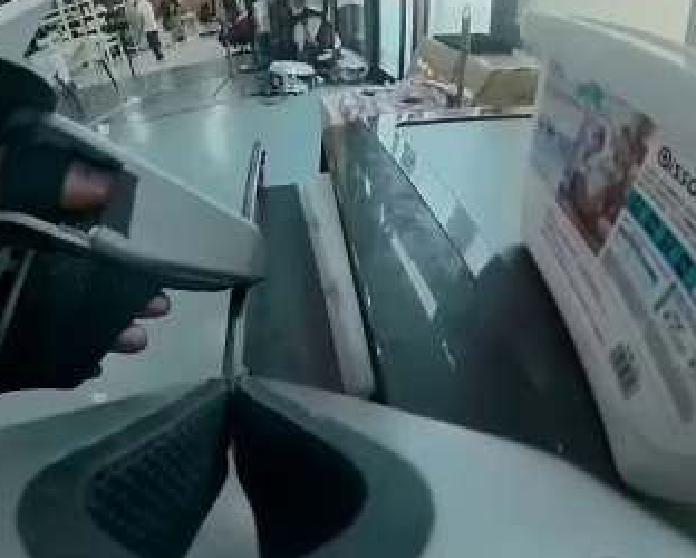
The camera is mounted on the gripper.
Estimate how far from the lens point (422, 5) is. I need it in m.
1.681 m
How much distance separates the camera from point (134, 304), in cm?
11.5 cm
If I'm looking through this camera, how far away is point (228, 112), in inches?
90.7 in
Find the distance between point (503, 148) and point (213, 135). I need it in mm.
2285 mm
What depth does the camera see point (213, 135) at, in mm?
2061 mm
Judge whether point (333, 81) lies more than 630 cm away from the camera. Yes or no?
No
